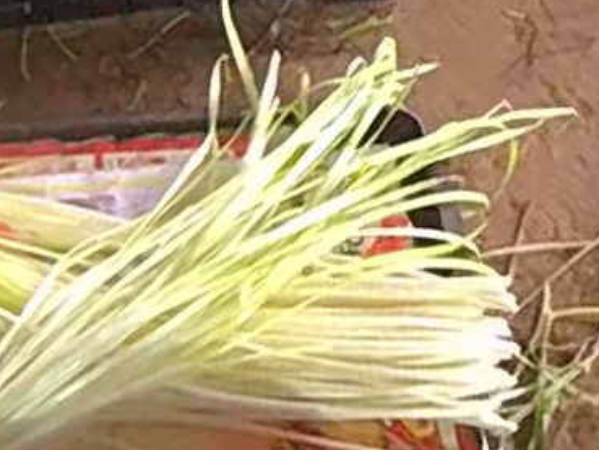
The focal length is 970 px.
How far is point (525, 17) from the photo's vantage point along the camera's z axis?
1.165m

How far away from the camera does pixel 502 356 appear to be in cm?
59.8

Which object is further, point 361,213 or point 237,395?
point 361,213

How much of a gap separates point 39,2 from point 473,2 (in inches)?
19.63

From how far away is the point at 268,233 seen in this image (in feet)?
2.002

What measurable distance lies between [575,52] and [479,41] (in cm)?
10.9

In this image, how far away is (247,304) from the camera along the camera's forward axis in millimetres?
578

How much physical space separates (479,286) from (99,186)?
10.48 inches

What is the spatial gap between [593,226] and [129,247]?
575 millimetres

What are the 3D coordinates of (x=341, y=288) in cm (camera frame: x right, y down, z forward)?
(2.5, 3.9, 59.3)

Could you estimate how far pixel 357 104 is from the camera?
2.309 feet

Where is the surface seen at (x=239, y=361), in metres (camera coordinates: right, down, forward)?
(-0.036, 0.080, 0.561)

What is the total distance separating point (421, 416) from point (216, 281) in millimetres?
147

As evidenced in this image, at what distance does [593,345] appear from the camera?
93.0cm

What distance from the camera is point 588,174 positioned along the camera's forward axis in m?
1.029

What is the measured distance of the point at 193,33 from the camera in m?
1.094

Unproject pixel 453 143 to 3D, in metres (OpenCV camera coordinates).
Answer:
(0.109, -0.057, 0.706)

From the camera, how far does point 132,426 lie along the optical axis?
0.572 metres

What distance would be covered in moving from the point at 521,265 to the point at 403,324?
0.405 m
